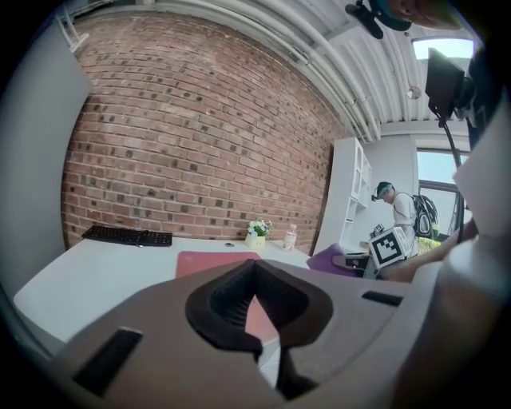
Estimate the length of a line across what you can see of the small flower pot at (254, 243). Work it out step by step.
Real size ≈ 12.6 cm
Edge pixels: (245, 241), (265, 244)
Size in pixels = √((265 - 245)² + (244 - 241)²) = 20 px
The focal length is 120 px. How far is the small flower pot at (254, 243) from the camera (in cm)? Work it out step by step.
Depth = focal length × real size / size in pixels = 120 × 12.6 / 20 = 75.6 cm
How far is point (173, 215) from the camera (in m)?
0.59
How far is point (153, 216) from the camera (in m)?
0.54
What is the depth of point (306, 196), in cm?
113.1
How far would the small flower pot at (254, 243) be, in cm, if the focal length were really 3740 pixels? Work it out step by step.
Depth = focal length × real size / size in pixels = 3740 × 12.6 / 20 = 2356.2 cm
